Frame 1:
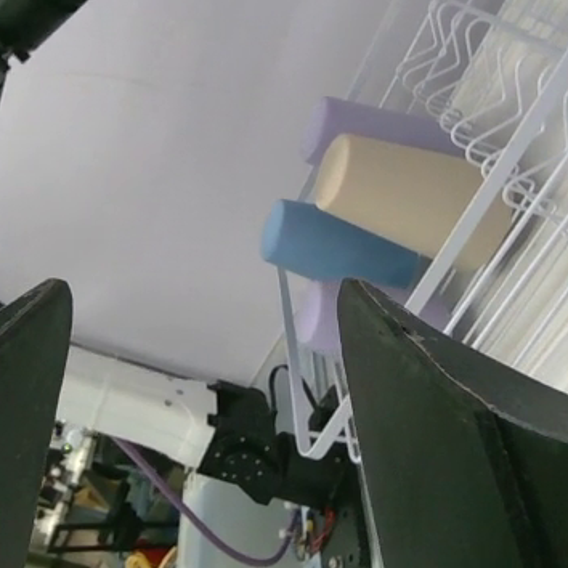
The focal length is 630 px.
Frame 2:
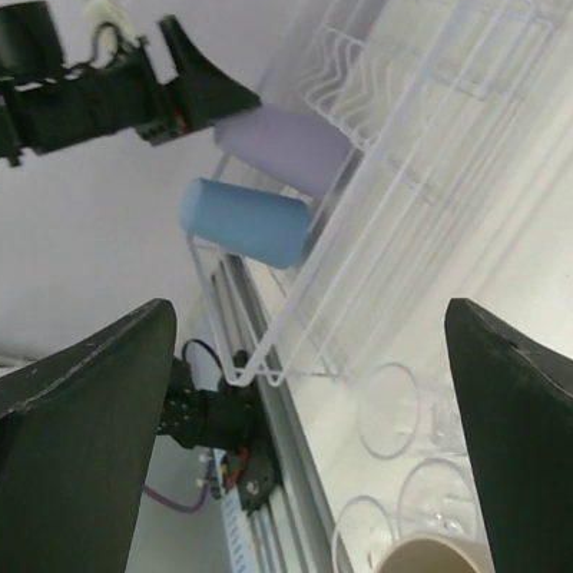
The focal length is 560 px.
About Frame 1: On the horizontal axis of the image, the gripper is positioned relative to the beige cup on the left.
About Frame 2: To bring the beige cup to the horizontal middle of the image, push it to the left.
